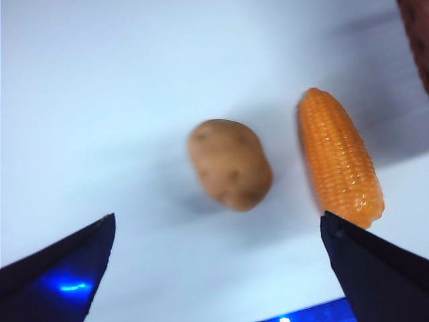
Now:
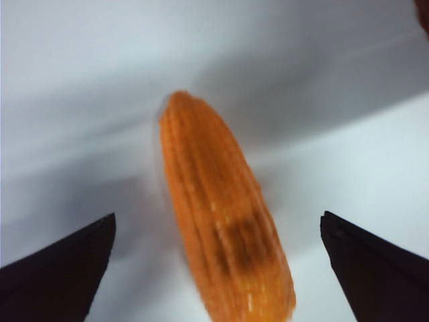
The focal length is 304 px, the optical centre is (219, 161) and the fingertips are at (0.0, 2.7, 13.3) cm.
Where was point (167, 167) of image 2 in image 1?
[305, 128]
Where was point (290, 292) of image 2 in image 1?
[381, 200]
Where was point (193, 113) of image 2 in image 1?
[323, 97]
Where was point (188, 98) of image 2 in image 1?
[319, 90]
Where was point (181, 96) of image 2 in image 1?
[315, 89]
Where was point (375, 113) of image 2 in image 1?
out of view
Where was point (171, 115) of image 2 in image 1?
[310, 98]
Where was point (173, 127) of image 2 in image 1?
[312, 104]
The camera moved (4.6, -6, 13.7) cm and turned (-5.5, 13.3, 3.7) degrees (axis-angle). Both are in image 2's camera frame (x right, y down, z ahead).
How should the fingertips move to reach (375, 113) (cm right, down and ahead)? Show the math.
Same point in image 1: out of view, so can't triangulate
Depth ~ 21.8 cm
Right of the camera = (x - centre x) * depth / focal length = (375 - 219) * 21.8 / 304 = 11.2 cm
Down from the camera = (y - centre y) * depth / focal length = (113 - 161) * 21.8 / 304 = -3.4 cm
From the fingertips = (right, down, depth) - fingertips = (11.2, -3.4, 21.8) - (0.0, 2.7, 13.3) = (11.2, -6.1, 8.5) cm
Between the fingers? no
